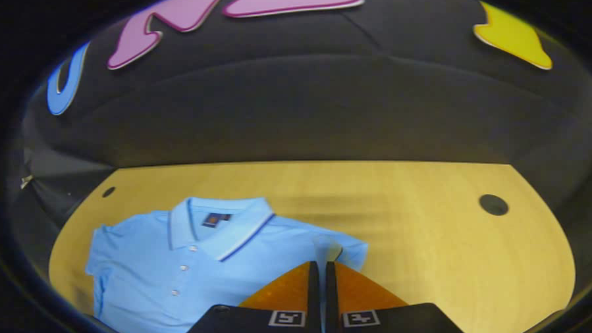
Looking at this photo, what's the depth of the point at (429,261)?
About 6.0 in.
please estimate depth for the point at (459,306)
About 3.4 in.
Tell me the distance between the point at (429,261) and the point at (218,257).
About 9.6 in.
